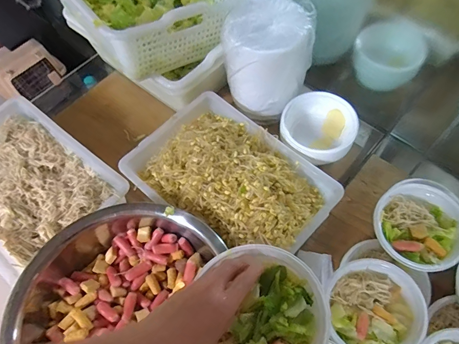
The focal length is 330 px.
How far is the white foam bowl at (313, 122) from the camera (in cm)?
73.6
